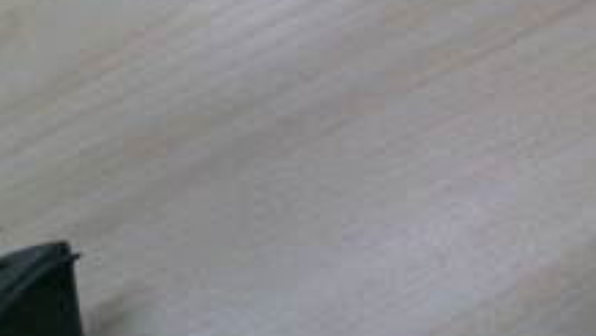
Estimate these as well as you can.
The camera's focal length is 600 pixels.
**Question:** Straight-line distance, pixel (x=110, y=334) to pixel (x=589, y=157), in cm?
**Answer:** 9.8 centimeters.

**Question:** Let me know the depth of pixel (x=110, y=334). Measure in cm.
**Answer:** 10.2 centimeters.

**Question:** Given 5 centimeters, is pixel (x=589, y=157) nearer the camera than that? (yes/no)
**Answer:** No.

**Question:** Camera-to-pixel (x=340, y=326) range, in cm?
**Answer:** 10.2 centimeters.

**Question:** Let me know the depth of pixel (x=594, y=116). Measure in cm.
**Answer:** 12.5 centimeters.

